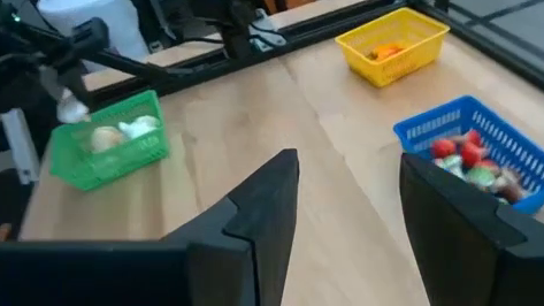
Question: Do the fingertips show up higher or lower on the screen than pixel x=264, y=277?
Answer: Higher.

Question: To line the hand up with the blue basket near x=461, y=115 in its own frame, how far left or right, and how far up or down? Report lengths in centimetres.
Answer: 16.9 cm right / 12.5 cm down.

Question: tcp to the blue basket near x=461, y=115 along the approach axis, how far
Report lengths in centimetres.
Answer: 33.3 cm.

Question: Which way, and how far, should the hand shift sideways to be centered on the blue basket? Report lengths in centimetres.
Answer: 16.9 cm right.

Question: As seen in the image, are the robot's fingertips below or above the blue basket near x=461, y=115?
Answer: Below.

